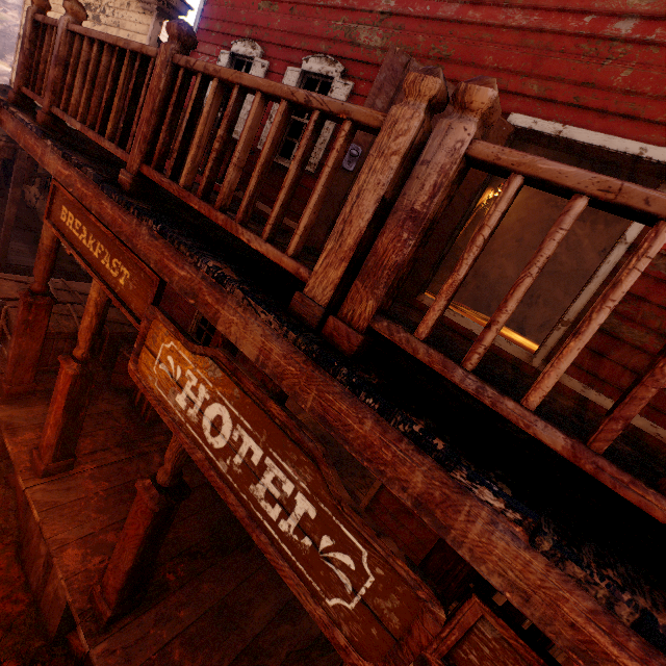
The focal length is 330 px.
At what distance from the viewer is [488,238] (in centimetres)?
119

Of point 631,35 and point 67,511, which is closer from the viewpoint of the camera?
point 631,35

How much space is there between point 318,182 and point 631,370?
144 inches

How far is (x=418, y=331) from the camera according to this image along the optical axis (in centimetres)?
129

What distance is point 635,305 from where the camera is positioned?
3295mm

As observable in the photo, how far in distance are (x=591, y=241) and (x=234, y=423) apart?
48.1 ft

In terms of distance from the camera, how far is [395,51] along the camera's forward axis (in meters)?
3.47

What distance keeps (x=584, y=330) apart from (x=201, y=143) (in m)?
2.21

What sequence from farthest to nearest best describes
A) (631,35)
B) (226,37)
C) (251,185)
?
(226,37)
(631,35)
(251,185)

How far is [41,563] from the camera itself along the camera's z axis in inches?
149

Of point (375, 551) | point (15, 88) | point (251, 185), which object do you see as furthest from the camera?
point (15, 88)

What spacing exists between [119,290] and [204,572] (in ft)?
12.1

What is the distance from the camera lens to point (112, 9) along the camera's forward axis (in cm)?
875

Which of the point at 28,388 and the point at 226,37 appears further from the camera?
the point at 226,37

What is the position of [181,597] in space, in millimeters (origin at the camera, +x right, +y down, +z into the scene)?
(-1702, 2976, 3742)

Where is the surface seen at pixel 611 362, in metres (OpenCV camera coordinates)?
(2.84, 0.30, 3.39)

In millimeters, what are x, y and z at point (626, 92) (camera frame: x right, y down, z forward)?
(2948, -2416, 3340)

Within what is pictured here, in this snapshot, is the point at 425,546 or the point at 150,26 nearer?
the point at 425,546

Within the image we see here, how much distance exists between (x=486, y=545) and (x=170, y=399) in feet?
5.50

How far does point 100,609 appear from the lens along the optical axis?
3287 millimetres

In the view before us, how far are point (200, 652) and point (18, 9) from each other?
6836 cm

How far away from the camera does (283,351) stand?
144 centimetres

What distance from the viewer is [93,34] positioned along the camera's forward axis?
8.95ft
